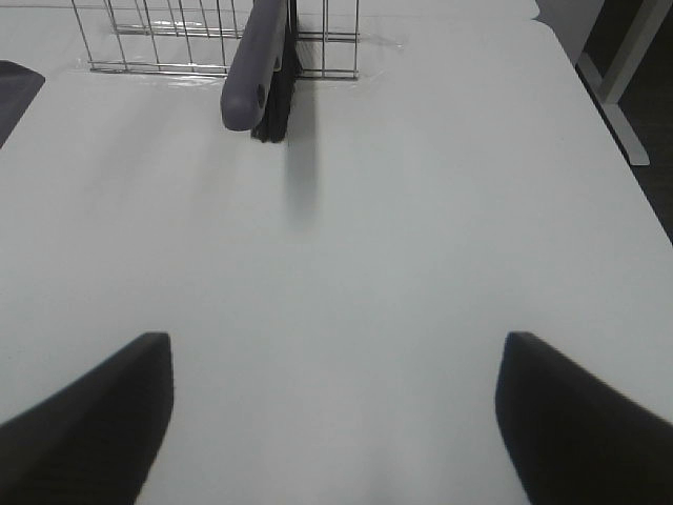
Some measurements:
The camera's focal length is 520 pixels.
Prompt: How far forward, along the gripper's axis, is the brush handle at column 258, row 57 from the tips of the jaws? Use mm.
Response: 320mm.

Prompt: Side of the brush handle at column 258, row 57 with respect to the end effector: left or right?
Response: Left.

